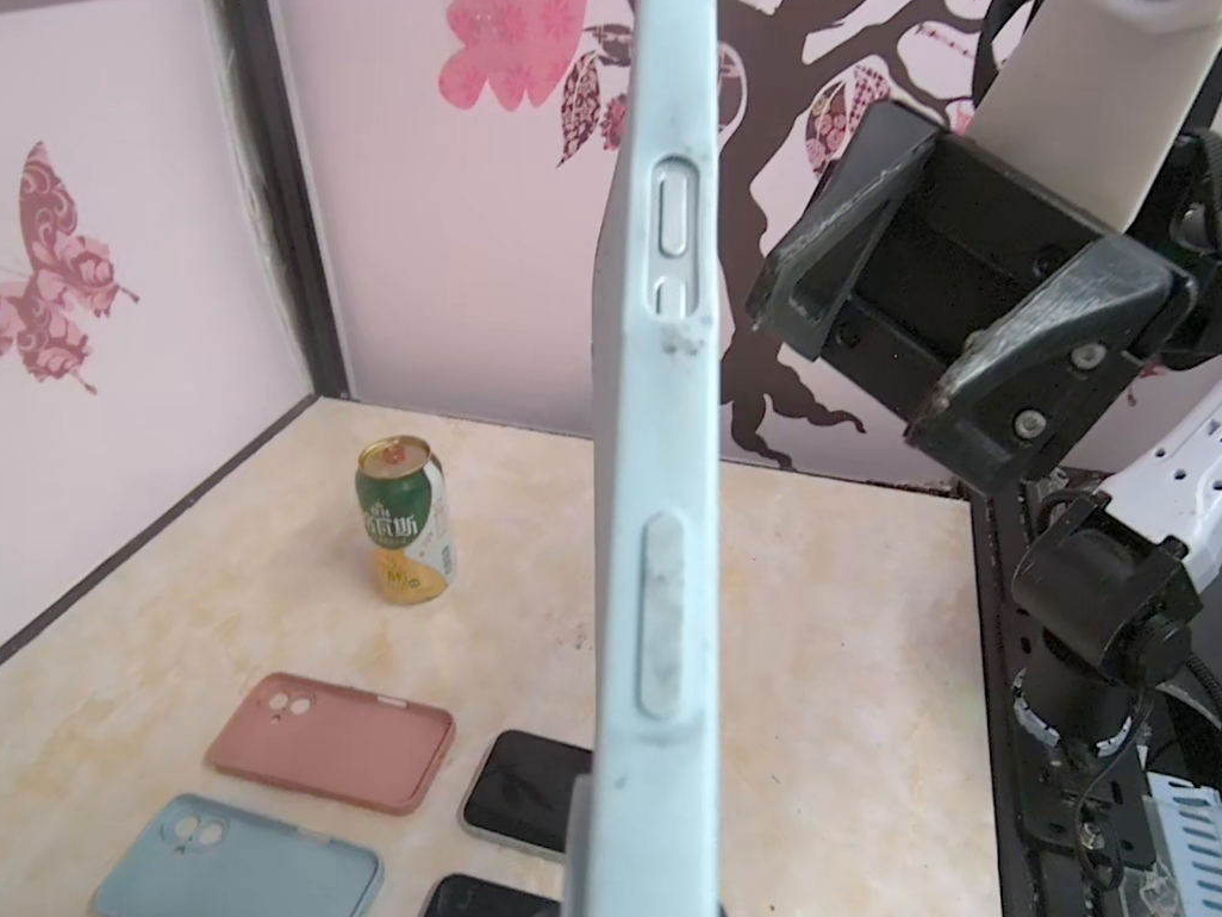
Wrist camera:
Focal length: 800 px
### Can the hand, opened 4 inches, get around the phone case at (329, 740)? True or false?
true

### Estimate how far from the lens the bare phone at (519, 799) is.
19.5 inches

